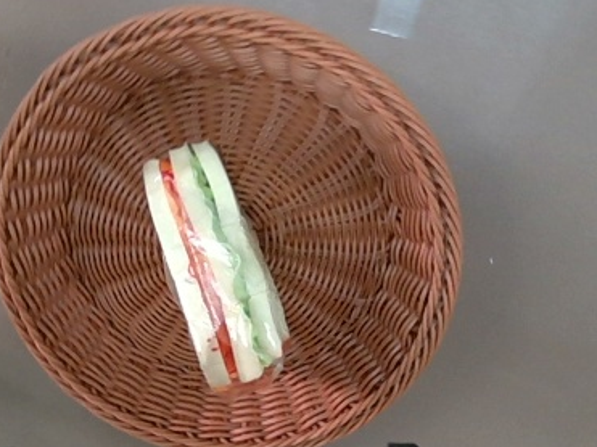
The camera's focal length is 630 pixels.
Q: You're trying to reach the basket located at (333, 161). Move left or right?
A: right
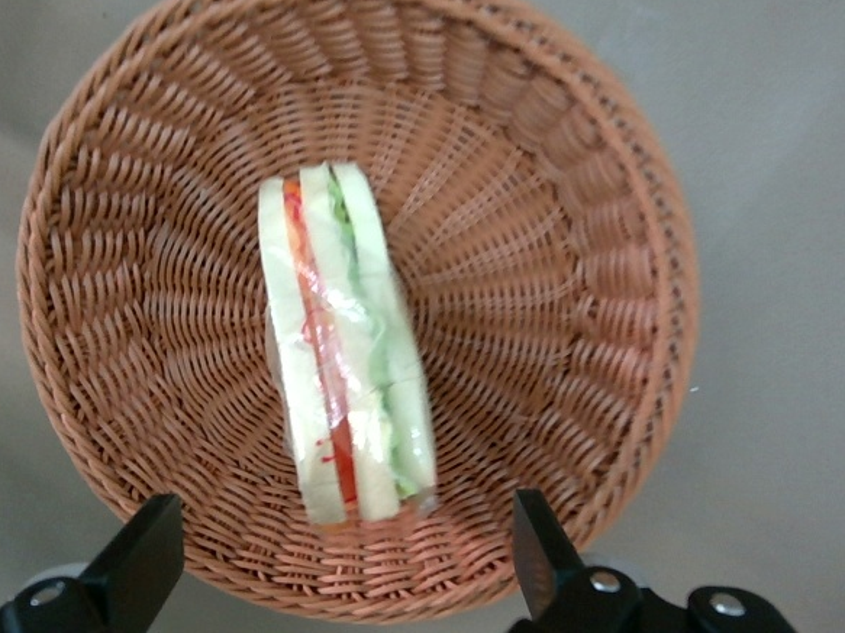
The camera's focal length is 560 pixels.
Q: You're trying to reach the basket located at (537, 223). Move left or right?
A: right
